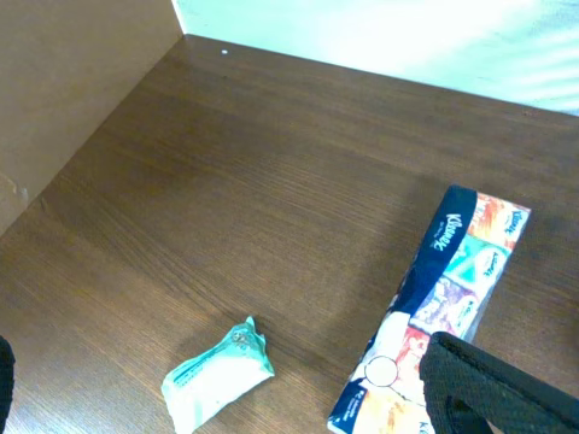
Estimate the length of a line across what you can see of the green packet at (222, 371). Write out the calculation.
Physical size ~ 11.2 cm
Edges: (169, 409), (264, 343)
Size in the image = sqrt((264 - 169)**2 + (409 - 343)**2) = 116 px
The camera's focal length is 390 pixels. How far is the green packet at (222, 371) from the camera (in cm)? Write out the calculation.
Depth = focal length * physical size / size in the image = 390 * 11.2 / 116 = 37.7 cm
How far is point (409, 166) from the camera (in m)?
0.484
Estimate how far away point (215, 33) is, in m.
0.706
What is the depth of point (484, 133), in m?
0.484
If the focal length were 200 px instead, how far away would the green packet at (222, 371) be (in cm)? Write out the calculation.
Depth = focal length * physical size / size in the image = 200 * 11.2 / 116 = 19.3 cm
